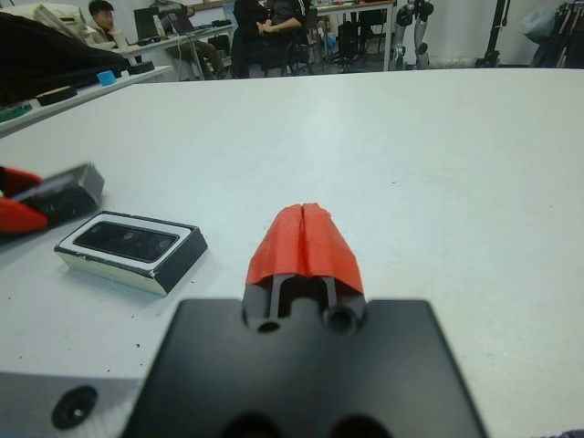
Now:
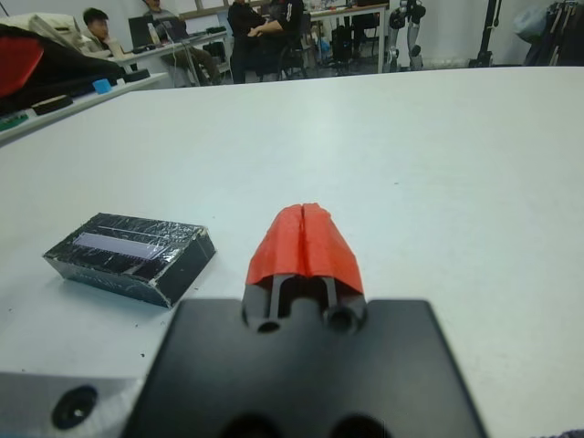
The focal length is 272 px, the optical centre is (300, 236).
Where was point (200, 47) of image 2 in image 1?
[205, 40]
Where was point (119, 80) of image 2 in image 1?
[123, 72]
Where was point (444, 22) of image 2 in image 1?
[452, 20]
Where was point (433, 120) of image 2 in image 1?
[436, 120]
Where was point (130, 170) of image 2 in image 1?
[131, 162]
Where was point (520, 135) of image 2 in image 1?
[522, 137]
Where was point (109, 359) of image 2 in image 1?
[106, 348]
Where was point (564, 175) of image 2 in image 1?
[563, 178]
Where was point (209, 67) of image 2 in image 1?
[214, 61]
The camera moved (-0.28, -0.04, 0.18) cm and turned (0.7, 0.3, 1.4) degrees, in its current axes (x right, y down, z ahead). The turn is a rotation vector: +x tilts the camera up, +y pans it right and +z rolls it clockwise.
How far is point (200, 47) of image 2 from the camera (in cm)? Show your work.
In image 1: (205, 40)
Lens distortion: small
Corrected for the turn = (205, 40) rotated by (-0.7, -0.3, -1.4) degrees = (200, 47)
Parallax in x = 200 - 200 = 0 px, too small to triangulate
Depth by eye ≈ 335.6 cm
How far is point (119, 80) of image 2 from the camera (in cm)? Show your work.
In image 1: (123, 72)
Lens distortion: small
Corrected for the turn = (123, 72) rotated by (-0.7, -0.3, -1.4) degrees = (118, 80)
Parallax in x = 118 - 119 = -1 px, too small to triangulate
Depth by eye ≈ 114.2 cm
